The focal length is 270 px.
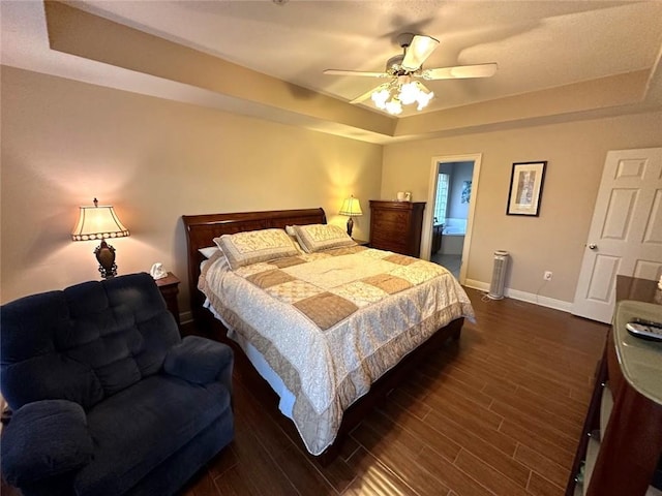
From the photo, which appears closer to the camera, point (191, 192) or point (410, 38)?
point (410, 38)

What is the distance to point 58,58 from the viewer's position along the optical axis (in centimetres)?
184

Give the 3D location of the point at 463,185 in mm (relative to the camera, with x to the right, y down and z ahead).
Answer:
(3614, -1701, 7367)

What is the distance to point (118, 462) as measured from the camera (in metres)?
1.08

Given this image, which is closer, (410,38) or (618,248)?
(410,38)

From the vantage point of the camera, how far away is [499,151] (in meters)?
3.87

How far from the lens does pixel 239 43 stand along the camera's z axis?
218cm

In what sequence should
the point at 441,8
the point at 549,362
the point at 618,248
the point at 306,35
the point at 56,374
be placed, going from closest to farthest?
the point at 56,374 < the point at 441,8 < the point at 306,35 < the point at 549,362 < the point at 618,248

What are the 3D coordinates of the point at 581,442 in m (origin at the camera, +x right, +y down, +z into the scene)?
(1.11, 0.87, 1.20)

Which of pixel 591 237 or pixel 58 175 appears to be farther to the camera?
pixel 591 237

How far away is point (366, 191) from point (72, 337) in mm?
4420

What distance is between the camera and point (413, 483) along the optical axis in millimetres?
1448

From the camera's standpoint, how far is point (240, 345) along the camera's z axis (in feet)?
7.06

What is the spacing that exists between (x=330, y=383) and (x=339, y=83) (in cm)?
290

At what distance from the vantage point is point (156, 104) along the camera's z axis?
257 cm

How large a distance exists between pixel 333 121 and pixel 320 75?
2.34 feet

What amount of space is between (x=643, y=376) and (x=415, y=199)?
4.35 m

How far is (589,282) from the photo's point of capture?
3344 mm

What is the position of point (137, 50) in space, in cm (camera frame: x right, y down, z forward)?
(-144, -147, 202)

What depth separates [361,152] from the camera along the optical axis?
4.75 metres

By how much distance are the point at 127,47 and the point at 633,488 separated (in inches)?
131

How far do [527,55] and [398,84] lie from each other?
3.86ft

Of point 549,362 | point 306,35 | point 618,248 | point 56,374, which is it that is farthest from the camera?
point 618,248
